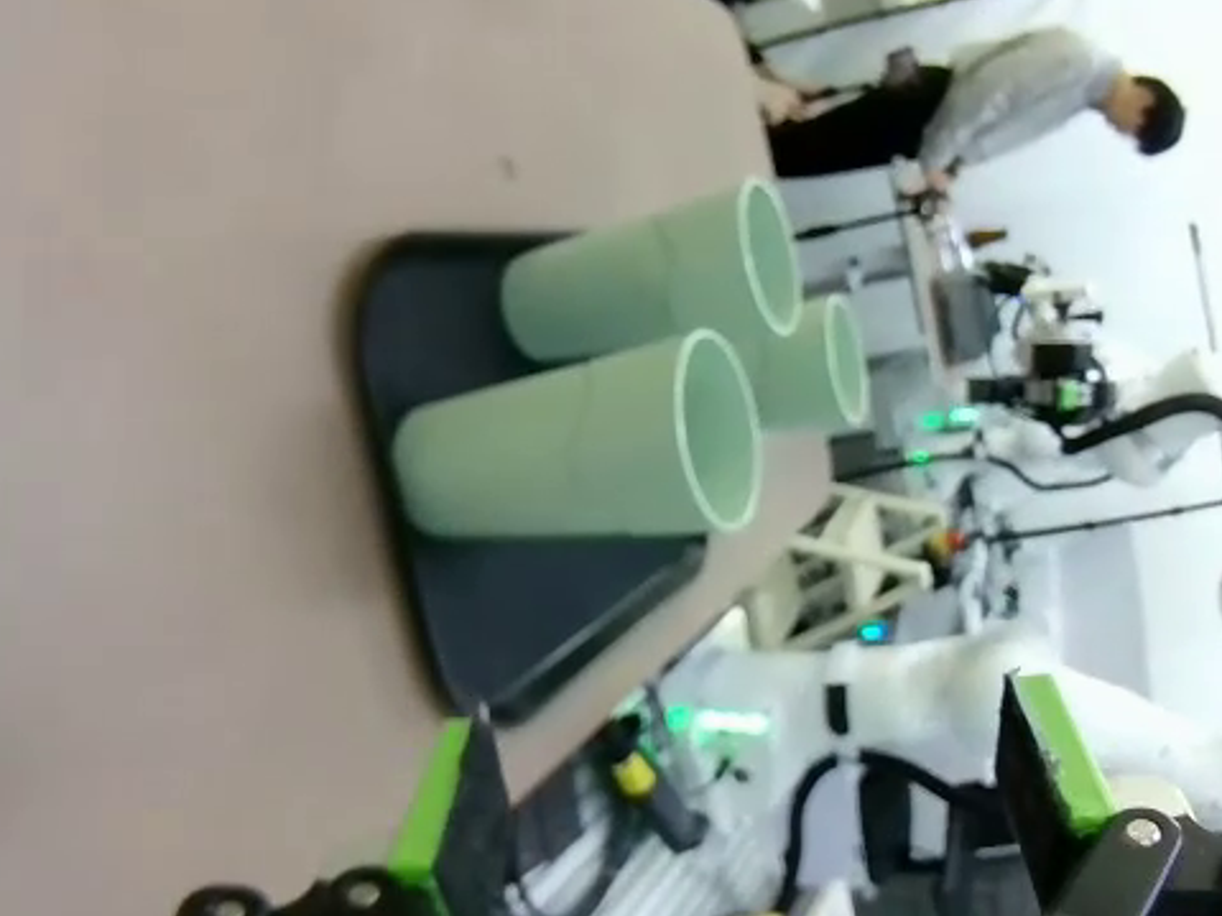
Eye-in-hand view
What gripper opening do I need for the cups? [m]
0.075 m
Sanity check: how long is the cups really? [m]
0.174 m
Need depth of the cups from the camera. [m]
0.379 m
